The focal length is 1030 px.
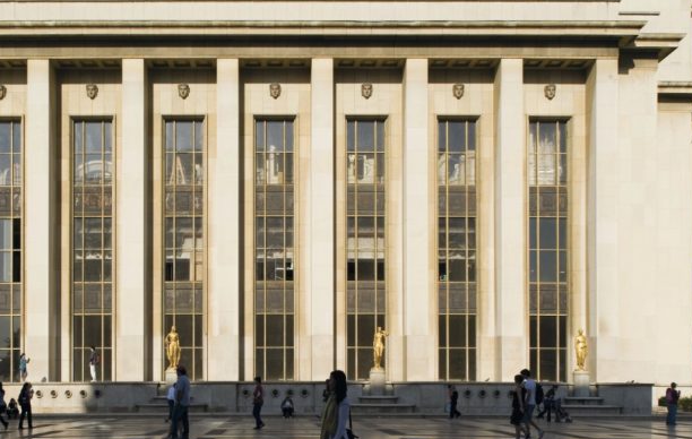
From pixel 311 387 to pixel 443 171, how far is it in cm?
1364

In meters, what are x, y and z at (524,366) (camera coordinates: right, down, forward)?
(8.78, 7.23, 51.94)

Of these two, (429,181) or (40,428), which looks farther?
(429,181)

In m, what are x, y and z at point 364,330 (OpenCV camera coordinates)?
(0.95, 5.79, 53.99)

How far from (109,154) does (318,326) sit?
14.2m

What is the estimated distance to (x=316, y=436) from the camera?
30.0m

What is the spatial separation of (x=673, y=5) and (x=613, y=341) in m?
20.8

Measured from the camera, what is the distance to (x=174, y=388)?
26.5 meters

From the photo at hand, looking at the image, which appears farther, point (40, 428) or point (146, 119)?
point (146, 119)

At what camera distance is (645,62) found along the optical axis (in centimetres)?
5600

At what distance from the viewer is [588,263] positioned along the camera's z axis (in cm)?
5380

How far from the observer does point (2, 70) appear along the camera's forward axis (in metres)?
52.9

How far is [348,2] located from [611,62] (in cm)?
1372

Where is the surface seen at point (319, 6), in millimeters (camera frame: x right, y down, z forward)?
(-1380, -11093, 53208)

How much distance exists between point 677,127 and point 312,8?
73.4ft

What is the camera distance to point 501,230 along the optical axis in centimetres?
5218

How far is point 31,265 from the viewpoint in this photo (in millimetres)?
50683

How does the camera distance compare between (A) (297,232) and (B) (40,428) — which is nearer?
(B) (40,428)

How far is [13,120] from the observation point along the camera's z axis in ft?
174

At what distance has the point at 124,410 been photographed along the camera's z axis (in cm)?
4729

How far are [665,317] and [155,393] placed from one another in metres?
29.4
